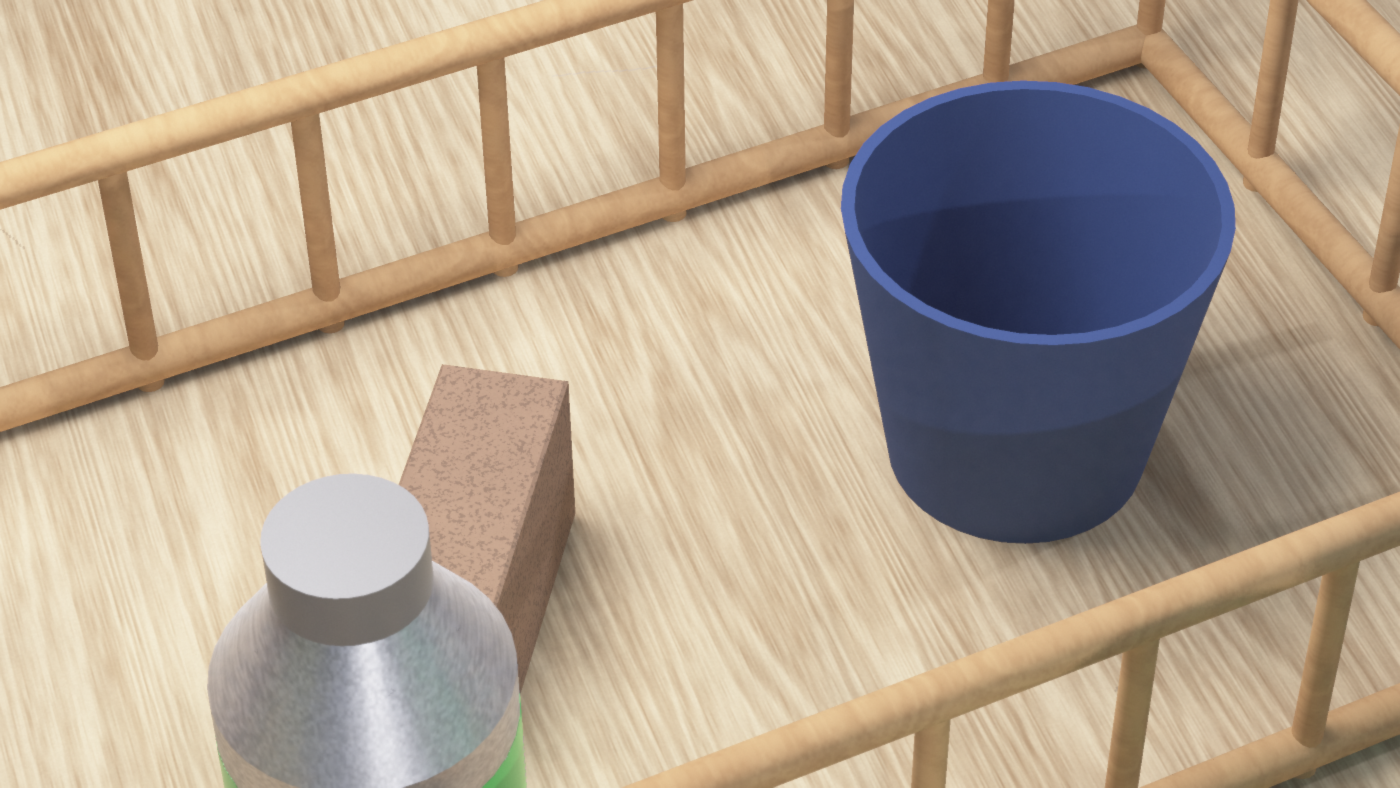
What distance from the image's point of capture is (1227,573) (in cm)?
62.0

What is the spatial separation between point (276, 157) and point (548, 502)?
6.70 inches

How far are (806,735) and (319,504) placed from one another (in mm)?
101

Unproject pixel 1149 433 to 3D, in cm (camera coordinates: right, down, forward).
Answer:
(10.1, 0.9, 71.6)

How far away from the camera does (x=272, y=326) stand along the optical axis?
2.526 ft

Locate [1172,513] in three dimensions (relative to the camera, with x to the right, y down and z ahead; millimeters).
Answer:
(109, 28, 737)

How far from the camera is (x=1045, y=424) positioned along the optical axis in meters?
0.692

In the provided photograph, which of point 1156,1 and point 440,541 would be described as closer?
point 440,541

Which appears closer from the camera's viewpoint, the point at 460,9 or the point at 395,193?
the point at 395,193

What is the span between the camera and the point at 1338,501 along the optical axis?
740 mm

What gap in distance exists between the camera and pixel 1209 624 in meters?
0.714

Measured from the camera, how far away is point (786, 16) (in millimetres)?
867

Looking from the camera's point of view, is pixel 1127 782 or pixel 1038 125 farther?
pixel 1038 125

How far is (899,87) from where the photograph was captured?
846 millimetres

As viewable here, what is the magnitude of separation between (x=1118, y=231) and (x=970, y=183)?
0.036m

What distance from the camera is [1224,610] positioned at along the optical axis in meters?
0.621

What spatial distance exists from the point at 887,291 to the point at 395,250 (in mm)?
170

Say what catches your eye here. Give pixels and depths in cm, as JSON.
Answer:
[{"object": "bottle", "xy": [363, 656], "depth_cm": 56.9}]
